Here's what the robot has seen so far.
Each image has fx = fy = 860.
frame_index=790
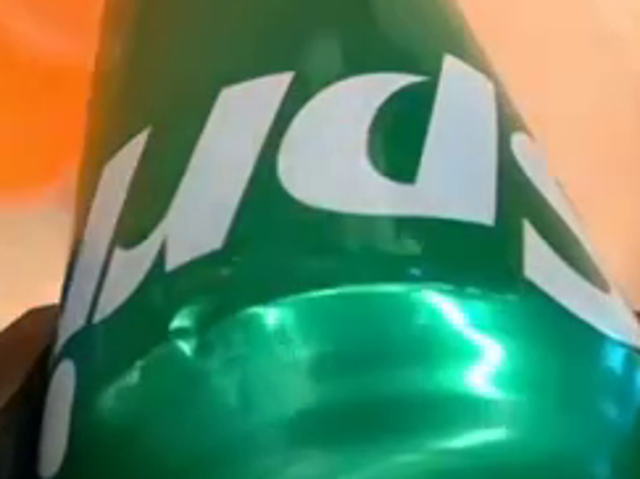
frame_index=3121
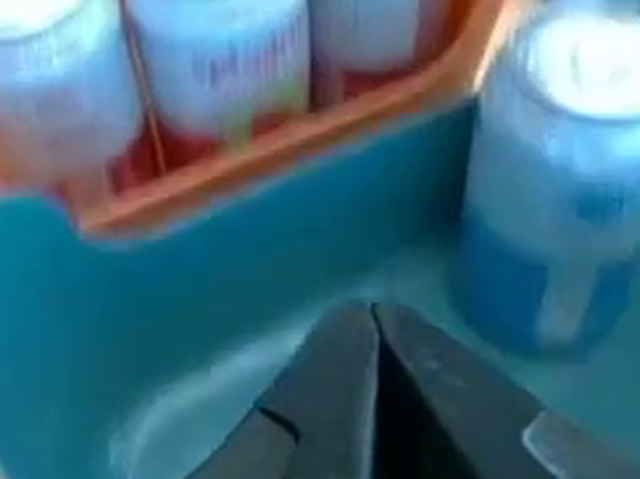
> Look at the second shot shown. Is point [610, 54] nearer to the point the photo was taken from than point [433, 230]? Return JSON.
{"value": true}
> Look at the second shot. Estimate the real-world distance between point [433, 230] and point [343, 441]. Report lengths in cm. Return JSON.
{"value_cm": 27.3}
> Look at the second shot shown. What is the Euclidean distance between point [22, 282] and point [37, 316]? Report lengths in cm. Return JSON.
{"value_cm": 1.5}
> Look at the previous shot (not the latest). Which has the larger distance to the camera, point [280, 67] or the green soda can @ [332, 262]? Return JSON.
{"value": "point [280, 67]"}
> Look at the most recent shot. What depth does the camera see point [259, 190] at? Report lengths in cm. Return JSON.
{"value_cm": 27.7}
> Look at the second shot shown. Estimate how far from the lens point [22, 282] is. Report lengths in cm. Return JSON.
{"value_cm": 24.4}
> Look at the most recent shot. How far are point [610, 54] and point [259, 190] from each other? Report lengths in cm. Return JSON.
{"value_cm": 11.7}
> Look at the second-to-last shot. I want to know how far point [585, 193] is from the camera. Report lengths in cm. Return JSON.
{"value_cm": 34.7}
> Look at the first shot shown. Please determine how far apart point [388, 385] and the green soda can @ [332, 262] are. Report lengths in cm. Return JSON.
{"value_cm": 1.1}
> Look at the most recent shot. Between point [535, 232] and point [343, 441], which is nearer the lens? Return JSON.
{"value": "point [343, 441]"}
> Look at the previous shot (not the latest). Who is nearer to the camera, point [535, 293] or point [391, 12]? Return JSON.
{"value": "point [535, 293]"}
